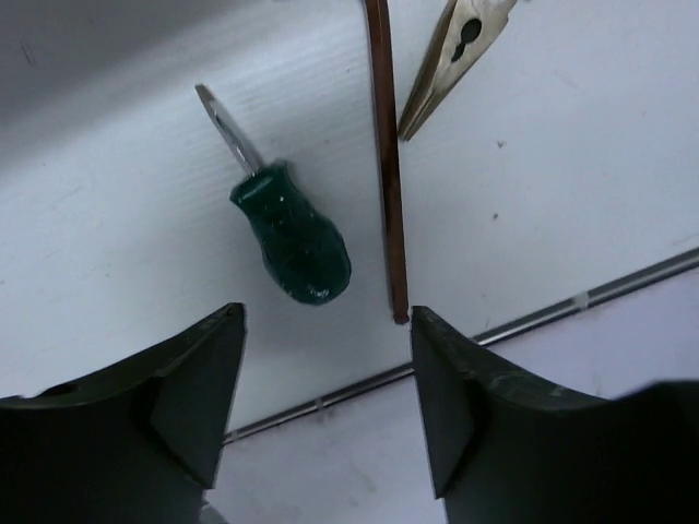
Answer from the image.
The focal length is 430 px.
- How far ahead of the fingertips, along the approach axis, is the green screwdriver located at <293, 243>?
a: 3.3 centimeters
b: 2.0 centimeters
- a
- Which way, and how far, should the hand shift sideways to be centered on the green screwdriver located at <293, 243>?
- left 1.4 centimeters
